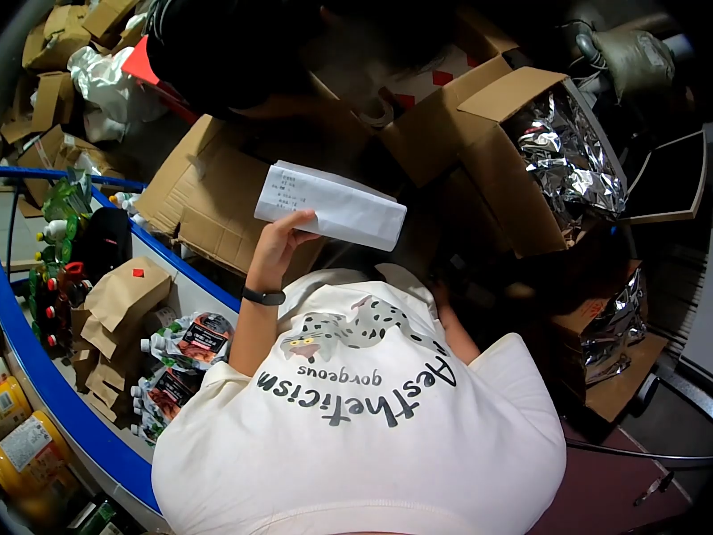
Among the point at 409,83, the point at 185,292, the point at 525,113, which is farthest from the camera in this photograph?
the point at 409,83

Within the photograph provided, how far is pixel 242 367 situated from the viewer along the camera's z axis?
1.228 feet

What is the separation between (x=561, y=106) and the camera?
440mm

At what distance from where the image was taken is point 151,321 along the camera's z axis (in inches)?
23.16

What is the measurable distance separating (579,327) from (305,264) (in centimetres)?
78.2

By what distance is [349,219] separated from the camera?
1.290 feet

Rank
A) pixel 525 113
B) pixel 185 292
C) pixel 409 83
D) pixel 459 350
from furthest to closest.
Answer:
1. pixel 409 83
2. pixel 185 292
3. pixel 525 113
4. pixel 459 350

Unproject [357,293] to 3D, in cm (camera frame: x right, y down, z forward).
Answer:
(0.2, 3.6, 37.9)

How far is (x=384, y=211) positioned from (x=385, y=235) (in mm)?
35

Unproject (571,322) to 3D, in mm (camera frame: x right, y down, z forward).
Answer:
(604, 148, 578)

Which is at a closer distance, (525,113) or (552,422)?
(552,422)

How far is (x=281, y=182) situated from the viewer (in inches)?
14.76

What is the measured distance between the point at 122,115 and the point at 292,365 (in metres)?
1.55

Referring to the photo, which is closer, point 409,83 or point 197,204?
point 197,204

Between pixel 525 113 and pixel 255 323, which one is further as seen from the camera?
pixel 525 113

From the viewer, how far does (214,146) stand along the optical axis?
765 millimetres

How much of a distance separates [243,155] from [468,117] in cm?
72.9

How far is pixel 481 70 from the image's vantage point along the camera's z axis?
67.4 centimetres

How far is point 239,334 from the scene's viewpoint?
1.239 ft

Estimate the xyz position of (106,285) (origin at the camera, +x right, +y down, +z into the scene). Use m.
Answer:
(-0.624, 0.039, 0.468)

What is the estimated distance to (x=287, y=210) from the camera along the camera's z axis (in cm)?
38.1

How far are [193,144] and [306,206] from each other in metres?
0.76

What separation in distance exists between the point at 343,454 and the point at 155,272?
69.6cm
